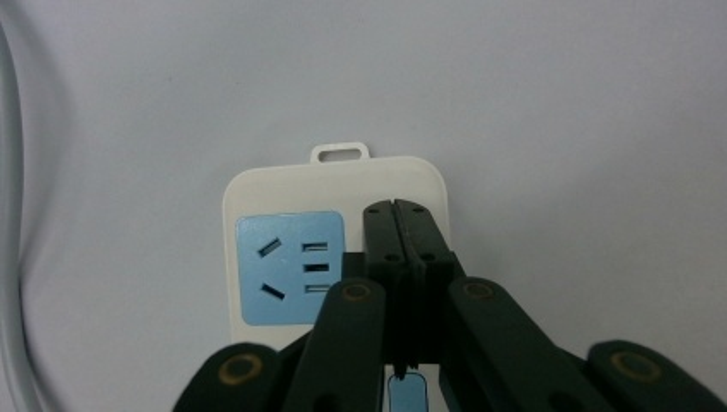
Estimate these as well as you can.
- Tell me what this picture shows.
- A black robotic gripper is positioned over a white power strip with a blue socket panel, lying on a pale surface.
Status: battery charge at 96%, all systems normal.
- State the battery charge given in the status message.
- 96%
- What distance is the white power strip located at (x=335, y=244) from the camera at?
- 11 cm
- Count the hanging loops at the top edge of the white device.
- There is one hanging loop.
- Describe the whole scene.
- A white power strip with rounded corners and a light blue socket panel lies on a plain, pale surface. A black gripper reaches in from the bottom of the view with its fingers close together, covering part of the strip. A pale cable runs along the left edge.
